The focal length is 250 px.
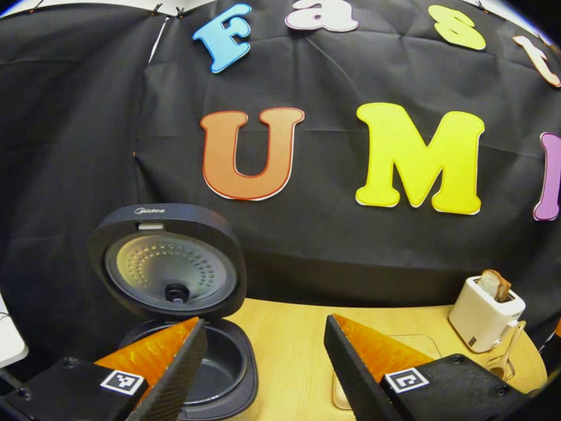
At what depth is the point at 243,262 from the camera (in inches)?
11.23

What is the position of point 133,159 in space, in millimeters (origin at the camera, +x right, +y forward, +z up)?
(-504, 704, 205)

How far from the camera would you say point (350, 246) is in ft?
1.878

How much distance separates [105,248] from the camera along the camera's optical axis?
22.7cm

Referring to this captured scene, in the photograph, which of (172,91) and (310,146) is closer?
(310,146)

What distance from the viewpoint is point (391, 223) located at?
21.06 inches

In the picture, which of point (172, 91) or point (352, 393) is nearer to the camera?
point (352, 393)

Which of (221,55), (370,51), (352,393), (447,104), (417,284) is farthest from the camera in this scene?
(221,55)

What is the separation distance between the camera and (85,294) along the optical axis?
0.588 m

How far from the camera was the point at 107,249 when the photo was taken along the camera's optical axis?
232 mm

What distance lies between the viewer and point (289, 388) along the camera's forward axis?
0.327m

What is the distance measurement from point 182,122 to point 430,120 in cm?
70.0

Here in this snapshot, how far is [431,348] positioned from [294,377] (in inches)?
12.85

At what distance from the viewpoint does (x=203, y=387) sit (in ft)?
0.917

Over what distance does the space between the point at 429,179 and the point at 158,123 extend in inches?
32.02

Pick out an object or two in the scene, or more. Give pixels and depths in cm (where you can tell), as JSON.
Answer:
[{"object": "toaster", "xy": [484, 313]}, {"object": "open rice cooker", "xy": [209, 371], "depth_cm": 32.0}]

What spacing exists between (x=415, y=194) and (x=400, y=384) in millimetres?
534

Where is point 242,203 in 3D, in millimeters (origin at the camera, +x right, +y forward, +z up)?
(-101, 640, 22)
